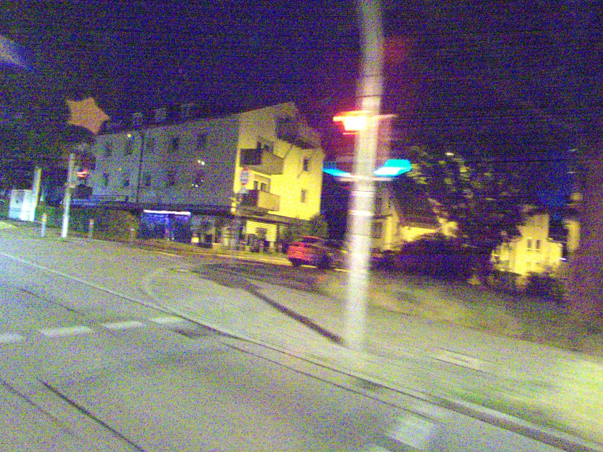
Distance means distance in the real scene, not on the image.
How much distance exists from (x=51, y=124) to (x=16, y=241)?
9.13 metres

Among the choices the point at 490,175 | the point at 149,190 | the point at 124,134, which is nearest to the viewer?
the point at 490,175

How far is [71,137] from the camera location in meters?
18.5

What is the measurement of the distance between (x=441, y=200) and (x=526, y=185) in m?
4.13

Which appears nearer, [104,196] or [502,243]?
[502,243]

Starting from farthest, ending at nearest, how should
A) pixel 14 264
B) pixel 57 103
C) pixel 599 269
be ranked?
pixel 57 103 → pixel 14 264 → pixel 599 269

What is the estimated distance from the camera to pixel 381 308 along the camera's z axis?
7.99 metres

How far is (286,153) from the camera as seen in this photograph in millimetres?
29953

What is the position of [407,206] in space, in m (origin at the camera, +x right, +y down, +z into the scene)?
(10.64, -1.88, 36.52)

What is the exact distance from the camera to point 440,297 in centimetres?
943

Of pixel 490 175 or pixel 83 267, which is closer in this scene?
pixel 83 267

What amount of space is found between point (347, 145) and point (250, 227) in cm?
2268

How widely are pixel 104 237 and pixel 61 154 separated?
4.12 m

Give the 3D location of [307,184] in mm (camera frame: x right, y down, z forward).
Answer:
(610, -3469, 32675)

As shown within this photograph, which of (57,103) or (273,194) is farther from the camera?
(273,194)

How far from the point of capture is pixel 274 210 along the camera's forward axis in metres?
27.8

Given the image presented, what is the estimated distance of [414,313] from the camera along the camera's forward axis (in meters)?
7.74

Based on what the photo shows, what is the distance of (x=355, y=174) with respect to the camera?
5024 mm

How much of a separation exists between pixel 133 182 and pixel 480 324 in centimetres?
3129

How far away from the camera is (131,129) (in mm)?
32028

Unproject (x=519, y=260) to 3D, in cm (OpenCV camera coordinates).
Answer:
(2424, 373, 3972)

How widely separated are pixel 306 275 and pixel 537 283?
8629 mm

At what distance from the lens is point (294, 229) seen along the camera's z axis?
26620mm
